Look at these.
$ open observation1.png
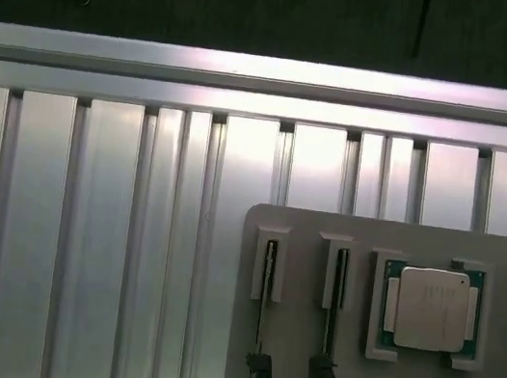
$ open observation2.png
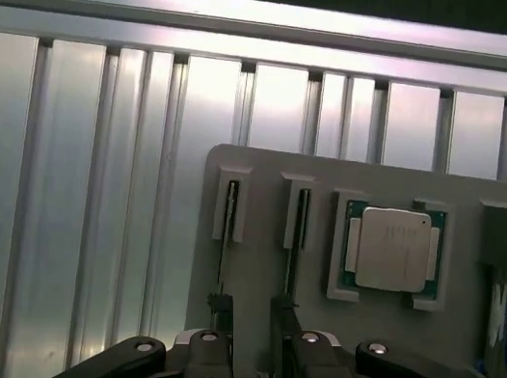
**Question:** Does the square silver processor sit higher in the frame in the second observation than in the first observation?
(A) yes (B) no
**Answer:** A

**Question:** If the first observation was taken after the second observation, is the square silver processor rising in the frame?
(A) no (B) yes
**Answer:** A

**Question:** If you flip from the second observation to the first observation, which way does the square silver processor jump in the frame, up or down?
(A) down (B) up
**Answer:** A

